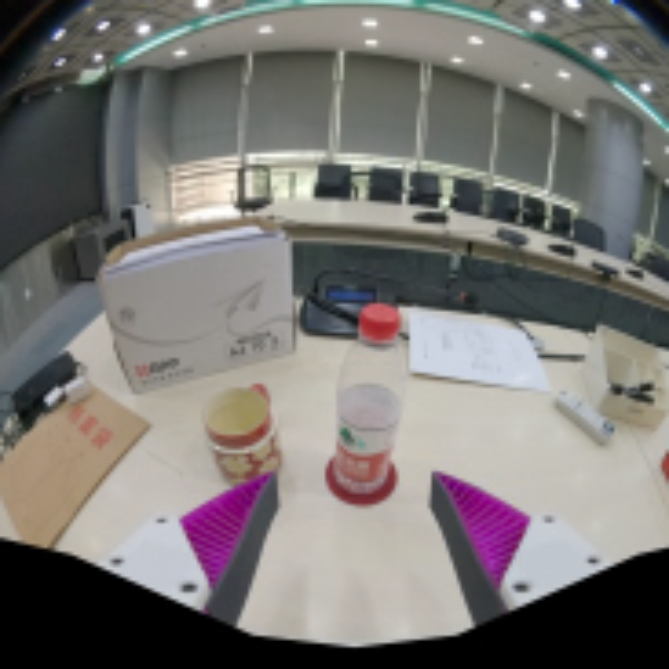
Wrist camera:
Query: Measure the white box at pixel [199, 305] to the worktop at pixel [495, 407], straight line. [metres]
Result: About 0.51 m
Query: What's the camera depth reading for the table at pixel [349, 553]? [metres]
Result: About 0.28 m
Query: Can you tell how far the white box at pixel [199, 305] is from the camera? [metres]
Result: About 0.46 m
